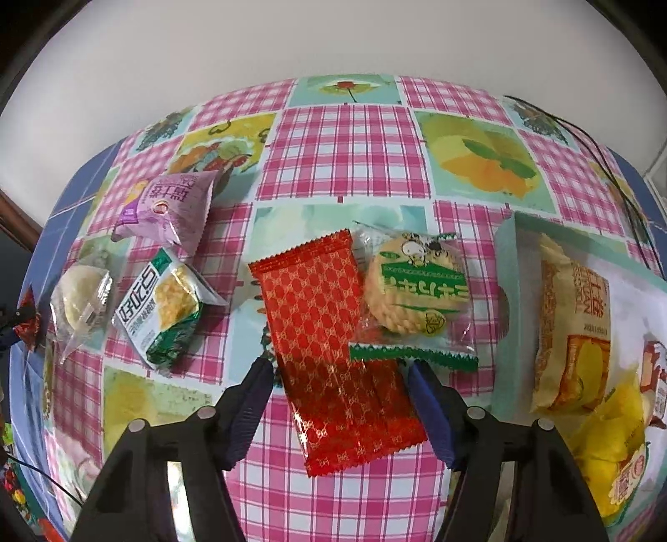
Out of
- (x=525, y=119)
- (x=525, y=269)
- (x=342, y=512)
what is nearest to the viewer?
(x=342, y=512)

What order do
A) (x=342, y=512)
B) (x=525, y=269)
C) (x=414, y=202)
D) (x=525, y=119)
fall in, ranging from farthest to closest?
(x=525, y=119)
(x=414, y=202)
(x=525, y=269)
(x=342, y=512)

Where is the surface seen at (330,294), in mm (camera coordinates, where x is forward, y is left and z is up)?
(128, 4, 0)

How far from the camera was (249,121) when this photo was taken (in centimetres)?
20.3

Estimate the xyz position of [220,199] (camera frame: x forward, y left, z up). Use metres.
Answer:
(0.172, 0.089, 0.072)

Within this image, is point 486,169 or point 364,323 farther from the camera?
point 486,169

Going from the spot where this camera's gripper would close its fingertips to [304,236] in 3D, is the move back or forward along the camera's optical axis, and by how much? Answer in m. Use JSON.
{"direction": "forward", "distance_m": 0.024}

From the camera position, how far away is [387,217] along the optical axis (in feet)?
0.503

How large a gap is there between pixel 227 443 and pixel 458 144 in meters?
0.242

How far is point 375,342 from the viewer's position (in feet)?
0.360

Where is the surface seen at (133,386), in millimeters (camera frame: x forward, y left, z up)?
(128, 143, -65)

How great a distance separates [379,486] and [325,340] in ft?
0.270

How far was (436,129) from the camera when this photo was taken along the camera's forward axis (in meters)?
0.179

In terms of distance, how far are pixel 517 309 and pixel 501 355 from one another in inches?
1.07

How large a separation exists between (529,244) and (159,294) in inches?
8.82

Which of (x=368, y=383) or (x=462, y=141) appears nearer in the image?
(x=368, y=383)

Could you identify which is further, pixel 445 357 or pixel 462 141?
pixel 462 141

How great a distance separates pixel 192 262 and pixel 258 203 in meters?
0.062

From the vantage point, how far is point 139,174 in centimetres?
20.7

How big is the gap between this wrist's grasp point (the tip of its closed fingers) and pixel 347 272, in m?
0.048

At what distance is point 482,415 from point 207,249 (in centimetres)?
17.9

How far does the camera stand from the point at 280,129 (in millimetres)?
192

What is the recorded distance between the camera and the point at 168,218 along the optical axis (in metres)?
0.135

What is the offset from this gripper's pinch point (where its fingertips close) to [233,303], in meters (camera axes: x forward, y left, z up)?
(0.014, 0.063, 0.031)

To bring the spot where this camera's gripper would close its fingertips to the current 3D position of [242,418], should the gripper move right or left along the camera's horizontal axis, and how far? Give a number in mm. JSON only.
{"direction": "left", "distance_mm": 33}

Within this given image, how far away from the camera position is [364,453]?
0.103 metres

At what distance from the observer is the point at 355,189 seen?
162 millimetres
